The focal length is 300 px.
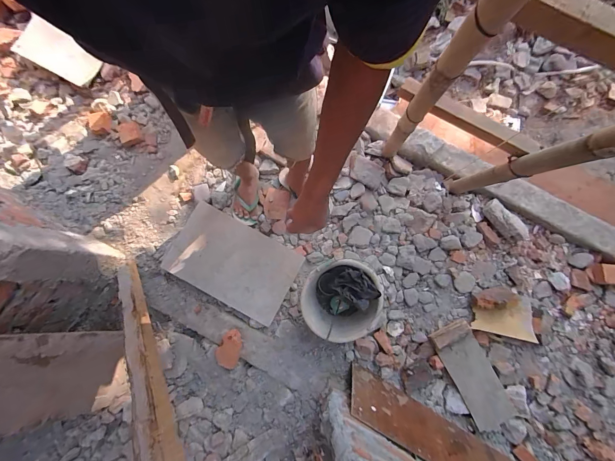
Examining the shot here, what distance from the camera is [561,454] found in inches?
41.86

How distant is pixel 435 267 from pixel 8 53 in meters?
2.006

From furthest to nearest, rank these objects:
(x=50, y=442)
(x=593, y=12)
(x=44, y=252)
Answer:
(x=50, y=442), (x=44, y=252), (x=593, y=12)

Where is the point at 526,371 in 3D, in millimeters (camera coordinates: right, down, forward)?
(820, 525, 1121)

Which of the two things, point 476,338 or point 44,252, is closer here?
point 44,252

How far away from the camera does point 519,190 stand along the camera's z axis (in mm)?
1233

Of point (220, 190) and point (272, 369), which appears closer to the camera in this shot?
point (272, 369)

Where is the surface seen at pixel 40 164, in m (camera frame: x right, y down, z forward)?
(-1.089, -0.269, 1.224)

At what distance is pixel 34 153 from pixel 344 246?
52.29 inches

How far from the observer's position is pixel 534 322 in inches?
44.75

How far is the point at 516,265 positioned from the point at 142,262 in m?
1.504

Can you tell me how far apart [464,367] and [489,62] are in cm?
156.5

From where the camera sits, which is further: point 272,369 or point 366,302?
point 272,369

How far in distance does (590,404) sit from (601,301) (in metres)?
0.389

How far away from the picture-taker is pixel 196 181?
1.283 meters

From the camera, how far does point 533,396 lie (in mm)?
1099

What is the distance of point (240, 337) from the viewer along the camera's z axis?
111.6 centimetres

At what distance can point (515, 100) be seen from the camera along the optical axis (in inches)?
64.26

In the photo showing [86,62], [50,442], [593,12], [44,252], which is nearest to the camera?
[593,12]

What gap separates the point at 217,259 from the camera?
3.855ft

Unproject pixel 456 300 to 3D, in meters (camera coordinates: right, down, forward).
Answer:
(0.591, 0.275, 1.185)

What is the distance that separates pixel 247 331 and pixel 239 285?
0.179 meters

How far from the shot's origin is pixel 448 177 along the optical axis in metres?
1.286
